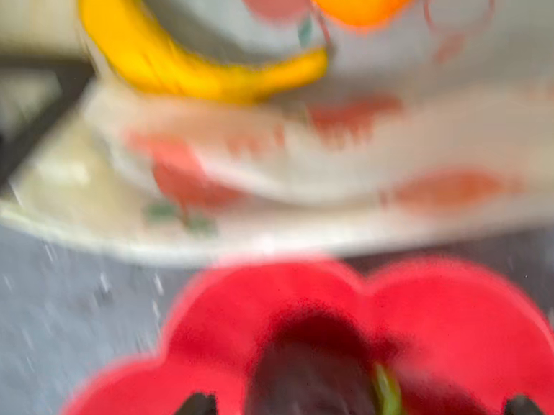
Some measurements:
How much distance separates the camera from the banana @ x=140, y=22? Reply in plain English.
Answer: The banana @ x=140, y=22 appears at a camera distance of 226 millimetres.
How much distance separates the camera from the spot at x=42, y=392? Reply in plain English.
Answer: The spot at x=42, y=392 appears at a camera distance of 288 millimetres.
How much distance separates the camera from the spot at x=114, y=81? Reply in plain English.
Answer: The spot at x=114, y=81 appears at a camera distance of 224 millimetres.
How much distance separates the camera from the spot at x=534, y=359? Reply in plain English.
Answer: The spot at x=534, y=359 appears at a camera distance of 182 millimetres.
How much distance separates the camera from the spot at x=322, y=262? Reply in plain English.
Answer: The spot at x=322, y=262 appears at a camera distance of 189 millimetres.
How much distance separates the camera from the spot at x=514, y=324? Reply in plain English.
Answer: The spot at x=514, y=324 appears at a camera distance of 179 millimetres.
